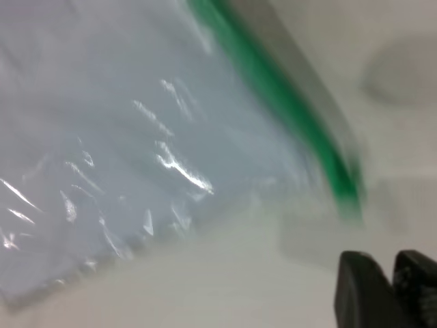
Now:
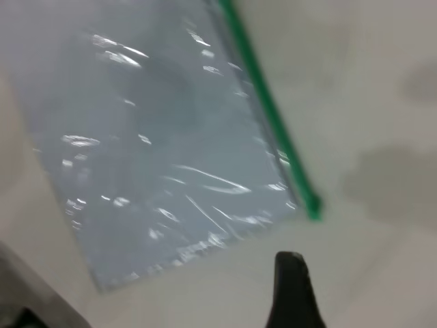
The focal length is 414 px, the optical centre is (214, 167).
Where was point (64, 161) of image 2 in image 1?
out of view
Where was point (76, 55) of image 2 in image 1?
out of view
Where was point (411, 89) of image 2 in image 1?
out of view
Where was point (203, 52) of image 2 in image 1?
out of view
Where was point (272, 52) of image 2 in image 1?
out of view
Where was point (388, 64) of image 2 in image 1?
out of view
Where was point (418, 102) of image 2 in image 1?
out of view
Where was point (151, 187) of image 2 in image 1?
[59, 116]
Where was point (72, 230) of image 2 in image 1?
out of view
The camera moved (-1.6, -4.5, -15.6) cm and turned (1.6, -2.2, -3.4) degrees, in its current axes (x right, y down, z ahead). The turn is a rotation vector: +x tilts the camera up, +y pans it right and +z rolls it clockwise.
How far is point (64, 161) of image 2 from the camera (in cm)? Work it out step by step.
Same point in image 1: out of view, so can't triangulate
Depth by eye ≈ 41.7 cm
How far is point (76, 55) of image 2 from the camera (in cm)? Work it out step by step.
Same point in image 1: out of view, so can't triangulate
Depth by eye ≈ 39.5 cm
